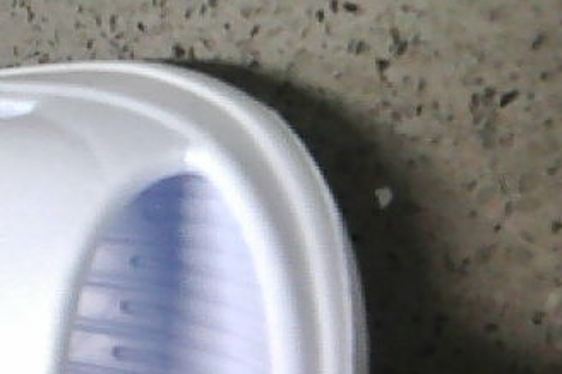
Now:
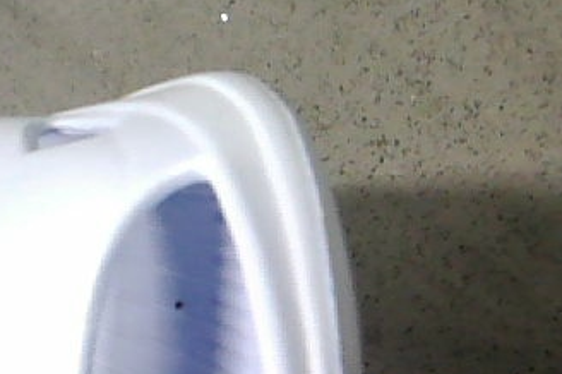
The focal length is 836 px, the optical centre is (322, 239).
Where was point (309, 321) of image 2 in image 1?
moved
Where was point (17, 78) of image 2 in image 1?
out of view
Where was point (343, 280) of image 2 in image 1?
moved
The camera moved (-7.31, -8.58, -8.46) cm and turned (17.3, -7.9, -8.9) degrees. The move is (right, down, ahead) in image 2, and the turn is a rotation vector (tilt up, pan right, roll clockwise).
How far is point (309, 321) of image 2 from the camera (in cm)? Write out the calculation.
Same point in image 1: it moved, so can't triangulate
Depth by eye: about 10.3 cm
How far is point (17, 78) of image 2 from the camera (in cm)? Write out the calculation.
Same point in image 1: out of view, so can't triangulate
Depth by eye: about 57.7 cm
